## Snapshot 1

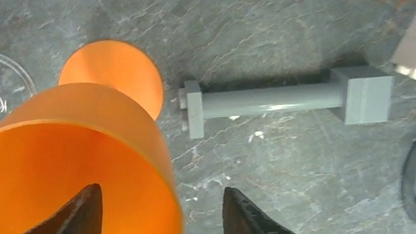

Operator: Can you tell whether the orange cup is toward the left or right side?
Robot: Left
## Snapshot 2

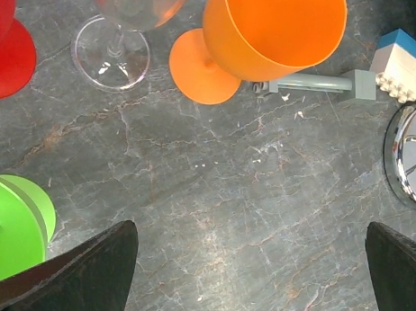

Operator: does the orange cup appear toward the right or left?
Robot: Right
